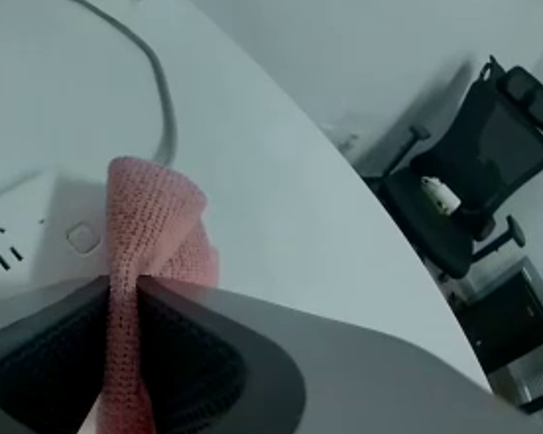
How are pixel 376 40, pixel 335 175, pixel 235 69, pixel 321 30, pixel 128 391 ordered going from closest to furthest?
pixel 128 391 < pixel 335 175 < pixel 235 69 < pixel 321 30 < pixel 376 40

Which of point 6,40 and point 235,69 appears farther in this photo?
point 235,69

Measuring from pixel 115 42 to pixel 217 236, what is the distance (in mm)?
277

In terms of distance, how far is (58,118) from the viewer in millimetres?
173

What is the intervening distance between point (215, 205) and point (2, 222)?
14.4 cm

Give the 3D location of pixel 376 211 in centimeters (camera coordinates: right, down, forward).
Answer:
(11.5, -0.4, 35.5)

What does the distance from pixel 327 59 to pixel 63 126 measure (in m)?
1.111

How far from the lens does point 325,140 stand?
40.1 cm

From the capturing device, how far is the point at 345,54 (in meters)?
1.107

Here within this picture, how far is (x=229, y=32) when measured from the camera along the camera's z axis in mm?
762

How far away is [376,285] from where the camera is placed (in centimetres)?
27.9

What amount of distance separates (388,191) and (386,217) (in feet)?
3.598

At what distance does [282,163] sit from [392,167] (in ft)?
4.489

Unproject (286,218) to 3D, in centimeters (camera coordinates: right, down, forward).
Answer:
(1.2, 0.2, 26.0)

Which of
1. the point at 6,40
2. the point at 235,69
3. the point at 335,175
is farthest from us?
the point at 235,69

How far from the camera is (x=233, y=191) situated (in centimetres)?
24.2

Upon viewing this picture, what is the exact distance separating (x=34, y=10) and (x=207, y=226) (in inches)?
14.23

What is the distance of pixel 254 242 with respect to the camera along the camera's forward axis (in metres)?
0.224

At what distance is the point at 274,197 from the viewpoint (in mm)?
269

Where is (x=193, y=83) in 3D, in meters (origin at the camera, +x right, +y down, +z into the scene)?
(-0.082, -0.153, 0.316)

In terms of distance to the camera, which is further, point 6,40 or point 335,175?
point 335,175

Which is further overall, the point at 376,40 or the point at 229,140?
the point at 376,40

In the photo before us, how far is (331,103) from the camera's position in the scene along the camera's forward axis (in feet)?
4.332
